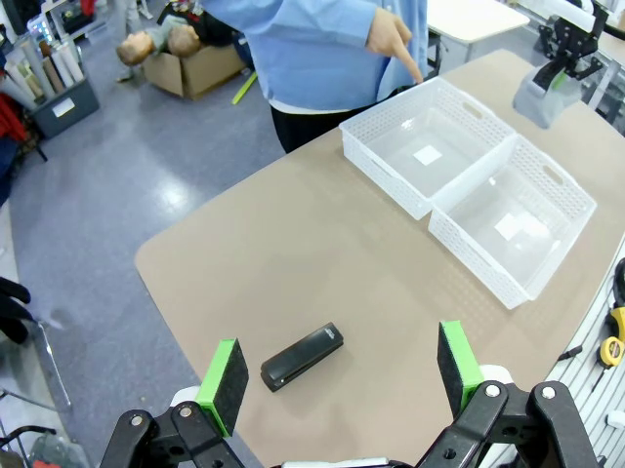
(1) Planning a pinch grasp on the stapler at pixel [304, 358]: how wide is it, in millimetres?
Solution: 37 mm
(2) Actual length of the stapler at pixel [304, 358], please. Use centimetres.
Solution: 11.5 cm
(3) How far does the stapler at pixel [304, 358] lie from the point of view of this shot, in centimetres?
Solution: 43.3 cm
